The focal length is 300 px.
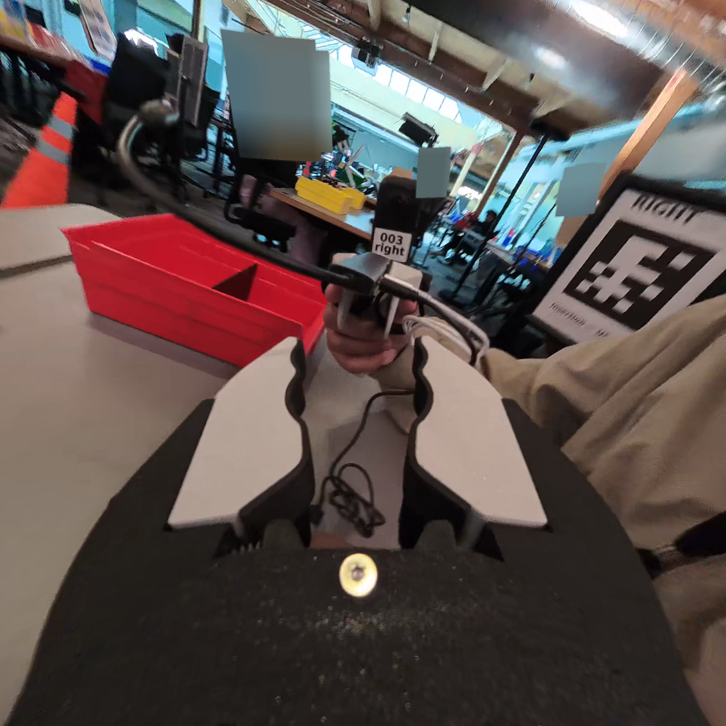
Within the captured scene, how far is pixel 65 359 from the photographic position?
323 mm

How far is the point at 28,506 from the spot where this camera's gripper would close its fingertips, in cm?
27.1

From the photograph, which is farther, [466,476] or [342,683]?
[466,476]

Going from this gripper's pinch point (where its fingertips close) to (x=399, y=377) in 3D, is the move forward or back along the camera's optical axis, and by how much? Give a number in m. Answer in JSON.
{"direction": "forward", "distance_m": 0.242}

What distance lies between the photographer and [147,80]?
211.5 centimetres

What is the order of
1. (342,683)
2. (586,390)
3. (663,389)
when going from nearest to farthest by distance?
(342,683)
(663,389)
(586,390)

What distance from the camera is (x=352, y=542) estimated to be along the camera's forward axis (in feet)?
0.917

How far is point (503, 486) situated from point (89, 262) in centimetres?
46.9

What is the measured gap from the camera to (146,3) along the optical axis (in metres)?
4.637

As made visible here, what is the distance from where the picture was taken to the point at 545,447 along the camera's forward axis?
7.6cm

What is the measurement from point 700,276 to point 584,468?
393 mm

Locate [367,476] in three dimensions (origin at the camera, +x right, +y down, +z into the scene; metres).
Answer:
(0.005, 0.128, 0.343)

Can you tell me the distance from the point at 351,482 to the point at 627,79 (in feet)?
15.927

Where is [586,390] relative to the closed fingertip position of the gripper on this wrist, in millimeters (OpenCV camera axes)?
(289, 46, 248)

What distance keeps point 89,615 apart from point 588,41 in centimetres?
481.9

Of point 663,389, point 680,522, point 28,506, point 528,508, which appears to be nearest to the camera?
point 528,508

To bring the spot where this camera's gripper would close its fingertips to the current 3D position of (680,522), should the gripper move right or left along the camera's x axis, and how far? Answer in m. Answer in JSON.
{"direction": "right", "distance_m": 0.270}

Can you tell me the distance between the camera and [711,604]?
218mm

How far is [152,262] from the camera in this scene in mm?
476

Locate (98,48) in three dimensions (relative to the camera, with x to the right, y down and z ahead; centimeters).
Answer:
(-236.2, -280.7, 271.6)

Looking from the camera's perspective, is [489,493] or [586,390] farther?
[586,390]

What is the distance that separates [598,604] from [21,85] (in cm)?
574.7

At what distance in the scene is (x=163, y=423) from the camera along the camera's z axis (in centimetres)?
30.7

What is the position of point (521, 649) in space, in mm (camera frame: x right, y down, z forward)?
(22, 39, 41)

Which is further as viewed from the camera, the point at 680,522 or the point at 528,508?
the point at 680,522

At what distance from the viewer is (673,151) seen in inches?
148.62

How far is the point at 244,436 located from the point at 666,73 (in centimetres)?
538.4
